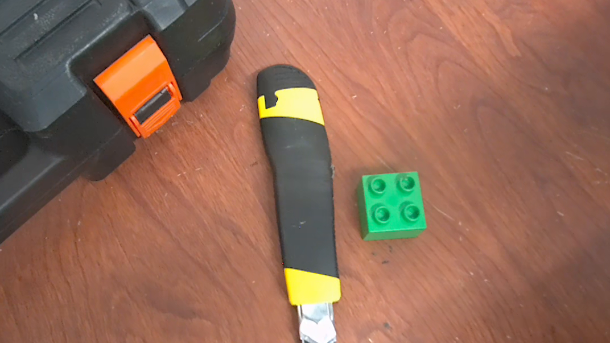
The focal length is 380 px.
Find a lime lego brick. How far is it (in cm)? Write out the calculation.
Position in the image: (392, 210)
Endpoints: (389, 174), (394, 238)
Size in the image = √((394 - 389)² + (238 - 174)²) = 64 px
Actual size ≈ 3.5 cm
Depth = focal length × actual size / size in the image = 380 × 3.5 / 64 = 20.8 cm
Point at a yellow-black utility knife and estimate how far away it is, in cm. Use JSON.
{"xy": [290, 111], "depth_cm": 23.5}
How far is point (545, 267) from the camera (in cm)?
22.1
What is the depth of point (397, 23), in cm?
26.8
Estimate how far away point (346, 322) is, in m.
0.218
